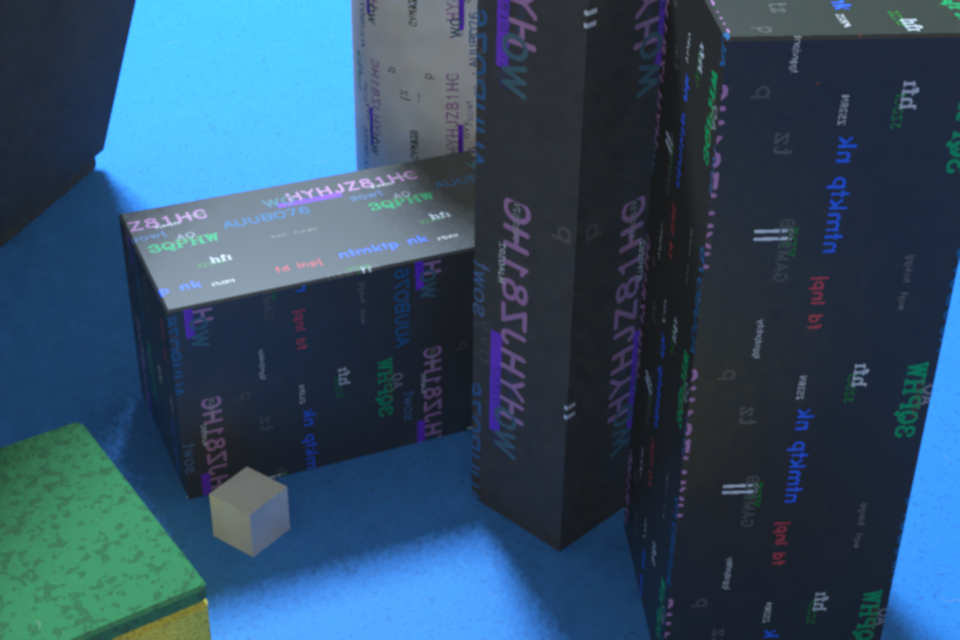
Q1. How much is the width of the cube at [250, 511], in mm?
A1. 28mm

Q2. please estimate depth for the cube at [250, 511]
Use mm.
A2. 484mm

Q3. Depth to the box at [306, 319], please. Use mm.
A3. 498mm

